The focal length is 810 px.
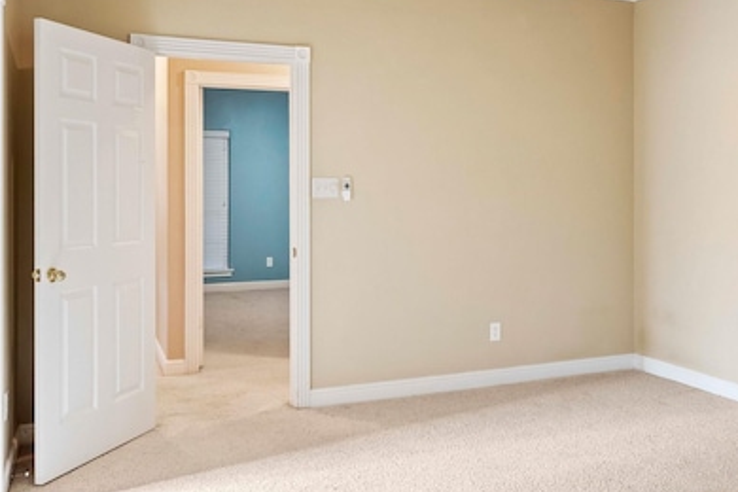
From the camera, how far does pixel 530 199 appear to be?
5.13 meters

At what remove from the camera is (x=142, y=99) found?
408 cm

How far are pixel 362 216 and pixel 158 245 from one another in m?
1.77

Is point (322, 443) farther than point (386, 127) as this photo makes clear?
No

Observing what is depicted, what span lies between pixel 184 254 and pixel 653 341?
10.5ft

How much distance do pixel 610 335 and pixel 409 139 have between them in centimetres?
195

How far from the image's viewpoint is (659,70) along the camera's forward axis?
5.17 metres

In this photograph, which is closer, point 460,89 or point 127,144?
point 127,144

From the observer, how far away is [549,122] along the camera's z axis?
17.0ft

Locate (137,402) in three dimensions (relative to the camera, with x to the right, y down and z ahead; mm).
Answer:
(-1145, 776, 4091)

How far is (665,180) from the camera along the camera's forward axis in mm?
5158

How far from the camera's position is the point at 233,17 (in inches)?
174

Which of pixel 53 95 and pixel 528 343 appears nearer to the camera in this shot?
pixel 53 95

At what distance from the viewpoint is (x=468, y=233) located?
16.3ft

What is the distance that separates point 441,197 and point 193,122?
182 cm

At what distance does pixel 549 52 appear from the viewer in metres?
5.14

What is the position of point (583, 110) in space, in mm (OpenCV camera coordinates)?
(1407, -885, 5264)

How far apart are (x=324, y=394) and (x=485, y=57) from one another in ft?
7.38

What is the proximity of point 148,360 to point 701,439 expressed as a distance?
278 centimetres

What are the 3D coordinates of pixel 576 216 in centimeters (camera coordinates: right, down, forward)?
(136, -19, 527)

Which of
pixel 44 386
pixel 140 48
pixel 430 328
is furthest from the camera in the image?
pixel 430 328

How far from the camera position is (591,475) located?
11.3ft

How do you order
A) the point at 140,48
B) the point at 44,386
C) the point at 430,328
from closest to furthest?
the point at 44,386 < the point at 140,48 < the point at 430,328
